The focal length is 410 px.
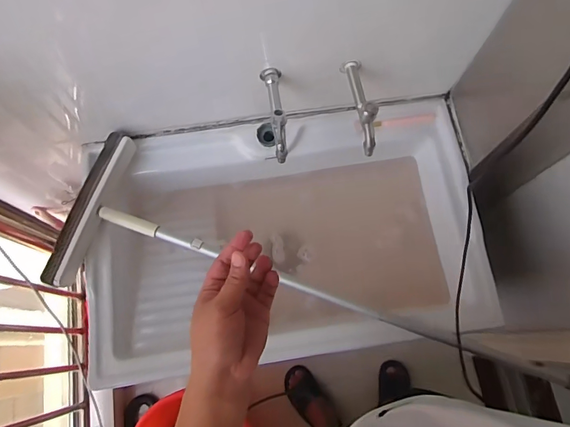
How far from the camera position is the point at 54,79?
1321 millimetres

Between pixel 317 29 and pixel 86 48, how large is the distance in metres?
0.477

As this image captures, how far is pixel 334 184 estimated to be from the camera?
39.11 inches

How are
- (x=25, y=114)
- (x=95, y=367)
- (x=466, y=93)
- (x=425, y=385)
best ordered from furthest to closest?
(x=425, y=385)
(x=25, y=114)
(x=466, y=93)
(x=95, y=367)

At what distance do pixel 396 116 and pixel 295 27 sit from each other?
0.336 m

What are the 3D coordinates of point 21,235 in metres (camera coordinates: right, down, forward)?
(-0.718, 0.059, 1.126)

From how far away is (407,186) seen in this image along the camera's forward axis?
998 millimetres

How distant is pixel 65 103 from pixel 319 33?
98.6 cm

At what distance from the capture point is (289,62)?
32.06 inches

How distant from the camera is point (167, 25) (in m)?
0.825

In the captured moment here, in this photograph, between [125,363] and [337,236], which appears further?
[337,236]

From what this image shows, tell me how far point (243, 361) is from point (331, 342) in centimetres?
51.4

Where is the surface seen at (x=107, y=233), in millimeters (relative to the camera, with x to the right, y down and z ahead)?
(-379, 42, 885)

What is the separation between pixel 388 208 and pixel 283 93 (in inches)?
14.88

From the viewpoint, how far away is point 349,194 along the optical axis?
3.278ft

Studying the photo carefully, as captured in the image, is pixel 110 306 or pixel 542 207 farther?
pixel 542 207

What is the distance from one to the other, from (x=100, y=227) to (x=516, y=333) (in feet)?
3.482

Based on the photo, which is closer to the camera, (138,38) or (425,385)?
(138,38)

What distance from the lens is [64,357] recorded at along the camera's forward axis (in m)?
1.475

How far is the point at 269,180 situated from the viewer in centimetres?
98.5

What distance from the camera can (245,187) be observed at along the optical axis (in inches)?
39.19

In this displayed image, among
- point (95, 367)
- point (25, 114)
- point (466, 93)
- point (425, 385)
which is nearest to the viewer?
point (95, 367)

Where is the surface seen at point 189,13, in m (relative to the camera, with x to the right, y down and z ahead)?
(-0.186, -0.392, 0.808)
